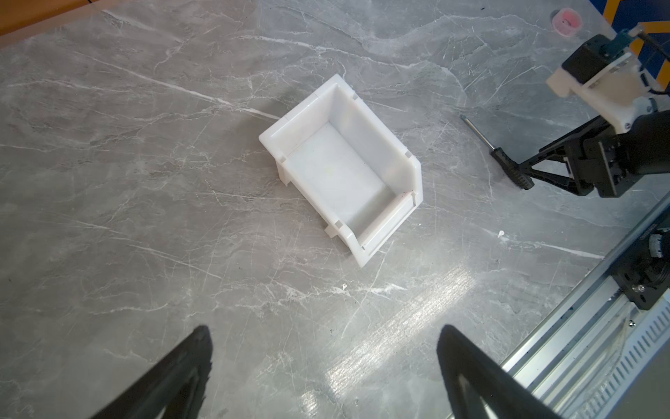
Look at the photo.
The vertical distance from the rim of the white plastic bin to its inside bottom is 7 cm.
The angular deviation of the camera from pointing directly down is 13°.
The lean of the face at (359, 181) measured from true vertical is 88°.
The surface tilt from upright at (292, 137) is 1°.
